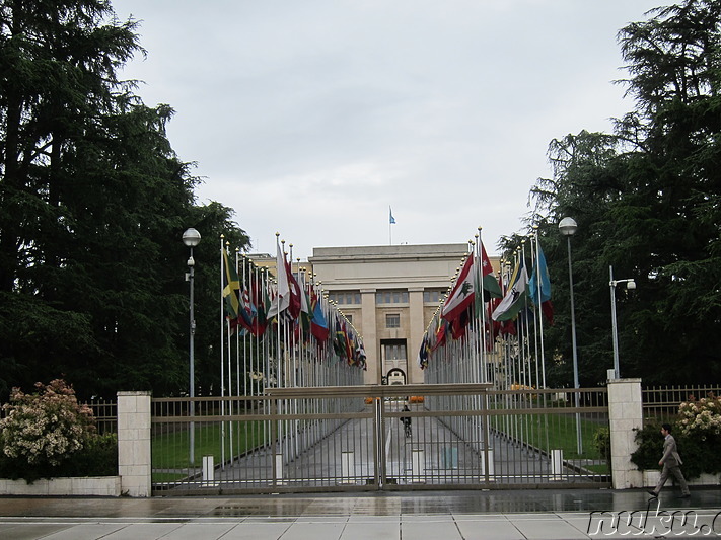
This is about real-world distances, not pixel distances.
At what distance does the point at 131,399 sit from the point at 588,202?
125ft

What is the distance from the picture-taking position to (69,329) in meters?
31.7

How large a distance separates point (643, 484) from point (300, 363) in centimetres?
1803

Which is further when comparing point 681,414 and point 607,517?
point 681,414

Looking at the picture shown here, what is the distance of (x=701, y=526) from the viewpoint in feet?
45.1

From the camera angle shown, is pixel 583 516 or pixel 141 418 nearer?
pixel 583 516

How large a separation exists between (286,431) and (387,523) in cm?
728

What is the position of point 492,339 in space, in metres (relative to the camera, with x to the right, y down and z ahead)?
(4.75, 2.52, 29.94)

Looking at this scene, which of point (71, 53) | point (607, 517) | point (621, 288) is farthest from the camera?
point (621, 288)

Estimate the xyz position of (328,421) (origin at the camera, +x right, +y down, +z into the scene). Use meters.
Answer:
(-1.43, 6.71, 36.73)

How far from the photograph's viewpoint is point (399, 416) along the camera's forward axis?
19.0 meters

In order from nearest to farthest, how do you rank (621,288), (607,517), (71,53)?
(607,517)
(71,53)
(621,288)

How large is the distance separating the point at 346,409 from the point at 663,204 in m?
27.7

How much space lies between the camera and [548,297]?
25.4 m

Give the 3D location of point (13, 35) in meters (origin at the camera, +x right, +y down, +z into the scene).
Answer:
(-13.61, -9.19, 32.73)

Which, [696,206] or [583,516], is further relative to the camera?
[696,206]

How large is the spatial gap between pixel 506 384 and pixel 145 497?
17.3 metres

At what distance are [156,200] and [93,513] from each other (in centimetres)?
2780

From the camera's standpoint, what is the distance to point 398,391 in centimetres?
1946

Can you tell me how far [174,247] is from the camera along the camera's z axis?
49686 mm

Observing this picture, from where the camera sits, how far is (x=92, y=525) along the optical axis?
50.4 ft

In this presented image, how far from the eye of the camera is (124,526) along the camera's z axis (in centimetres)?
1512

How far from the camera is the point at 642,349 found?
42.2m
